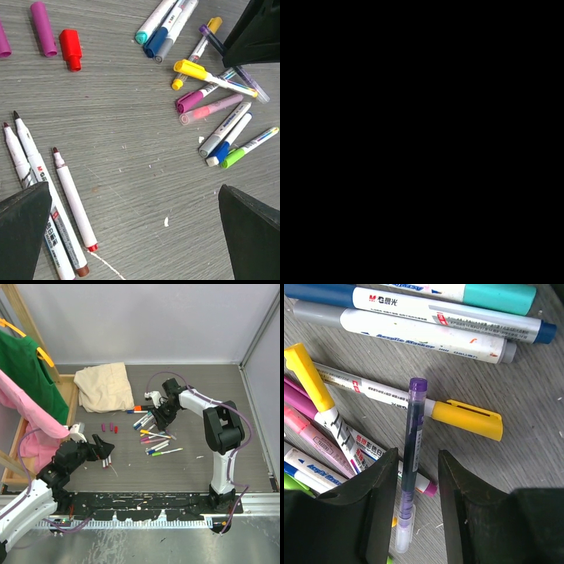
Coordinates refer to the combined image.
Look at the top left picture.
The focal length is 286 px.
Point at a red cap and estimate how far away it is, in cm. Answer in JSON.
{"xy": [71, 49], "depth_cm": 23.8}
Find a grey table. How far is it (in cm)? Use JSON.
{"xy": [145, 112], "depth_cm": 28.7}
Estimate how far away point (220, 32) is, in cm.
38.6
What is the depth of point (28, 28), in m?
0.232
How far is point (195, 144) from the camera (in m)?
0.322
